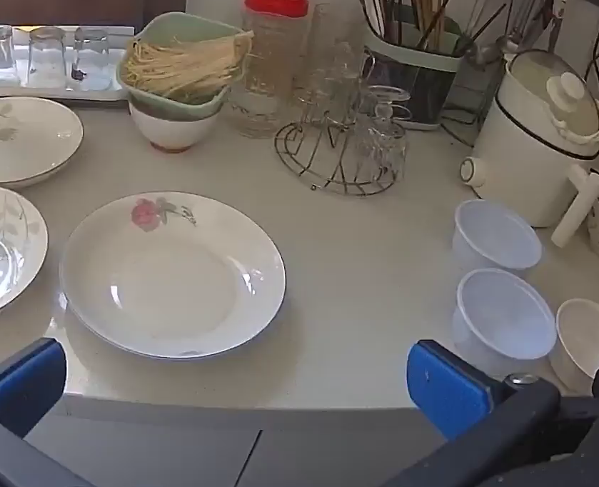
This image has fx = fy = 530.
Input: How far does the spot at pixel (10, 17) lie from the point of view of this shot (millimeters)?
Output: 625 mm
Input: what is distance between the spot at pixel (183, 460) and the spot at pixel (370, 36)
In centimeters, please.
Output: 60.1 cm
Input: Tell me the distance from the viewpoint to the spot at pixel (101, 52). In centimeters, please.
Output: 69.5 cm
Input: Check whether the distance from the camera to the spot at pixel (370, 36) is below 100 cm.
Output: Yes
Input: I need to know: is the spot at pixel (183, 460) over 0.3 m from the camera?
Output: Yes
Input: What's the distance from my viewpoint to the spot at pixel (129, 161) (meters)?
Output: 0.612 m
